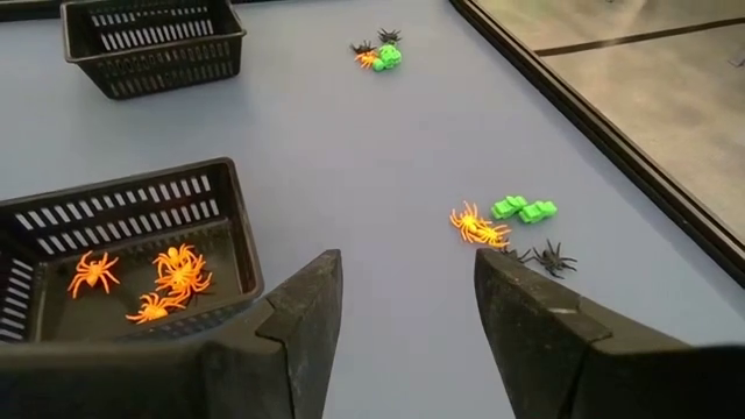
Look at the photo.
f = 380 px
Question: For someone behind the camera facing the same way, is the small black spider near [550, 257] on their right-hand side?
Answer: yes

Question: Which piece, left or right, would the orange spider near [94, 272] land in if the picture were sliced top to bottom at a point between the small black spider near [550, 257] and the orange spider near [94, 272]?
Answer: left

